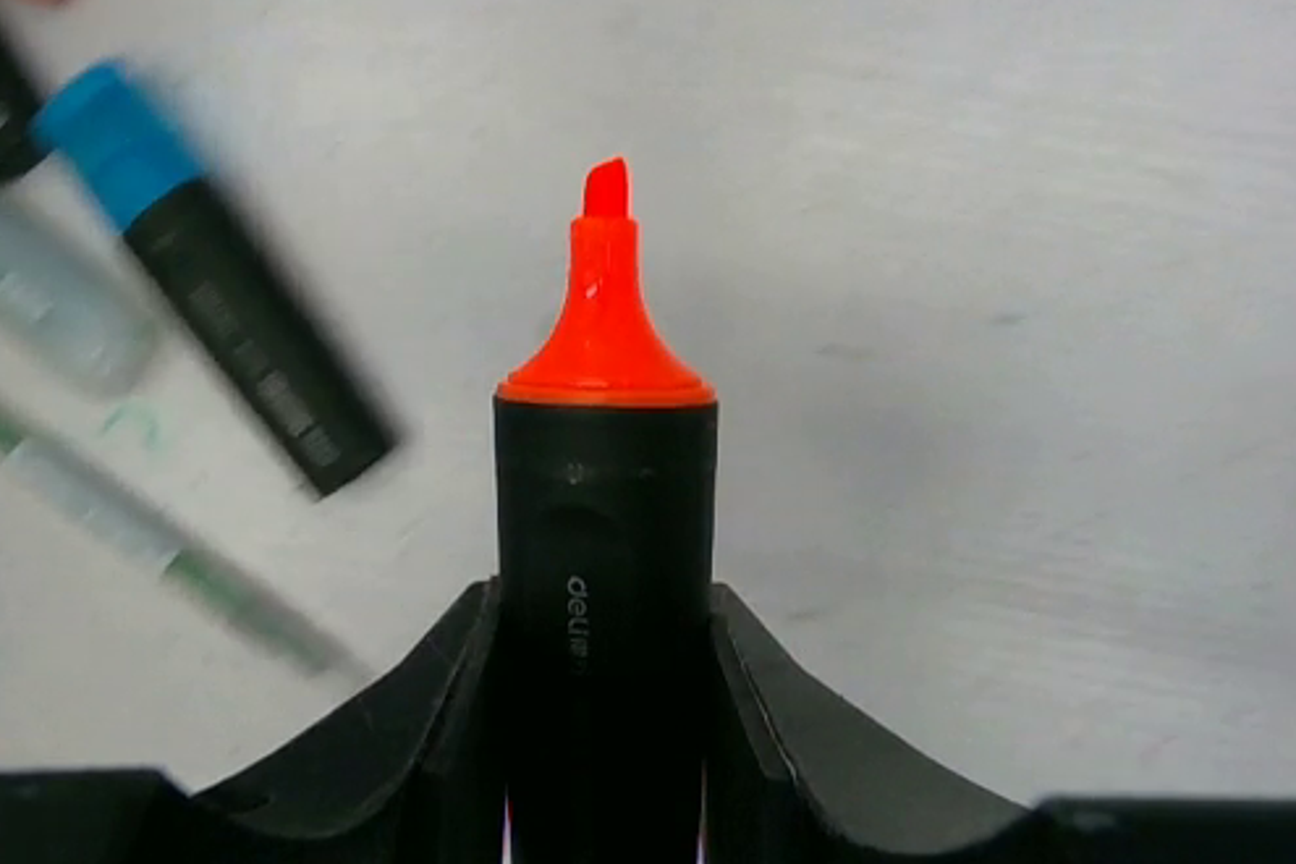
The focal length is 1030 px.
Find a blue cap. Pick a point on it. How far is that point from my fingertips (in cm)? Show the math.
Where the fingertips would meet: at (603, 564), depth ≈ 14.9 cm
Blue cap: at (121, 137), depth ≈ 21.9 cm
Ahead = object depth − fingertip depth = 21.9 − 14.9 = 7.0 cm
Right of the fingertips ≈ -10.4 cm
Down from the fingertips ≈ -8.3 cm
Total distance = √(ahead² + right² + down²) = √(7.0² + (-10.4)² + (-8.3)²) = 15.0 cm
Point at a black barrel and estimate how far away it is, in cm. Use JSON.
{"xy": [606, 582], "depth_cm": 11.4}
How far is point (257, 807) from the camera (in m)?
0.072
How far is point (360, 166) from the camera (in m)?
0.229
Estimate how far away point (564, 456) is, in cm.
11.2
